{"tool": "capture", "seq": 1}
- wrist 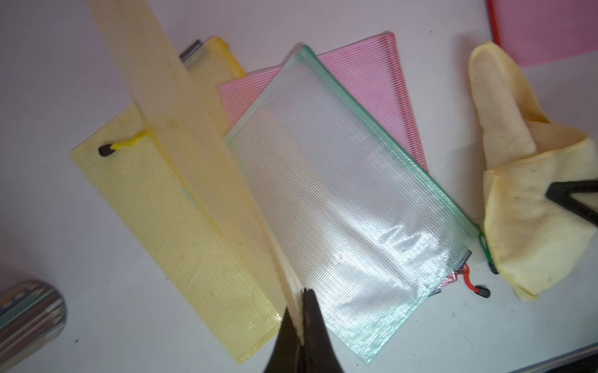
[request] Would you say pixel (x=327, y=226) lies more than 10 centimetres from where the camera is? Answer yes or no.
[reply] Yes.
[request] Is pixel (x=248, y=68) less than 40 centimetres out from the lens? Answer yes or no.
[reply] Yes.
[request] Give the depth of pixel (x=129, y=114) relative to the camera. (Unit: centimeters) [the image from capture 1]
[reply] 26.3
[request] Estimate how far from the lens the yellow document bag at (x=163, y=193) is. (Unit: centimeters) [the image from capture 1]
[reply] 27.1
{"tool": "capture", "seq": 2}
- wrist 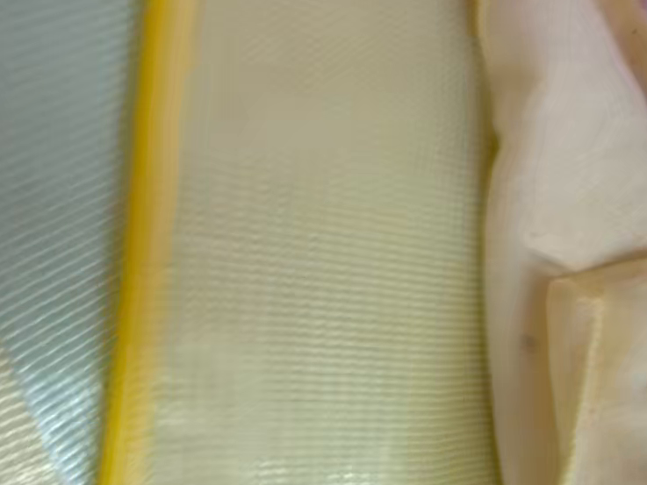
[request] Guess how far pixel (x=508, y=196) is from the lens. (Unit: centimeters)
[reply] 22.7
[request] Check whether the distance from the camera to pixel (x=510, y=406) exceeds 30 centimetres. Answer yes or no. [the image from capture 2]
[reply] No.
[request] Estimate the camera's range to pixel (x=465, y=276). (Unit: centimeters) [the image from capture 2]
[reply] 23.8
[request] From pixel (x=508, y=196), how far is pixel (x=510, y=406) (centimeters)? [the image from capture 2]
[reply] 7.2
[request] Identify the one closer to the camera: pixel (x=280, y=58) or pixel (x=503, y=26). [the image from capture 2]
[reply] pixel (x=280, y=58)
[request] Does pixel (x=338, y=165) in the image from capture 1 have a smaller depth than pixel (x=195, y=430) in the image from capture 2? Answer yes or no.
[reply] No.
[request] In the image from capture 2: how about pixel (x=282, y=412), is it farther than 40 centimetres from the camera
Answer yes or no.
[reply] No.
